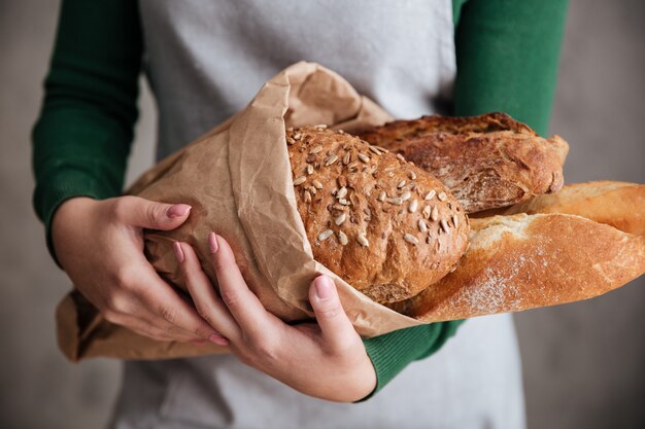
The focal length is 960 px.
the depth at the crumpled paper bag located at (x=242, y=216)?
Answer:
692 millimeters.
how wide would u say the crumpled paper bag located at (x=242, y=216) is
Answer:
208 millimeters.
